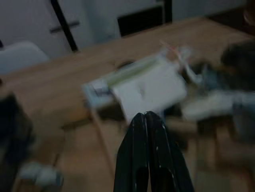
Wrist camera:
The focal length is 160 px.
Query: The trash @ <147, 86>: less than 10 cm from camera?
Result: No
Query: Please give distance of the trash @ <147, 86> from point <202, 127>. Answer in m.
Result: It comes to 0.089 m.
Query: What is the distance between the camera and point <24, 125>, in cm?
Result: 26.3 cm, roughly.
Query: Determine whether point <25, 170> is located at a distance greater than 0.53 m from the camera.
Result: No
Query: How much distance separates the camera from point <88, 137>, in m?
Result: Close to 0.262 m.
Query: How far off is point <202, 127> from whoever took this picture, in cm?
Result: Depth: 20.5 cm.
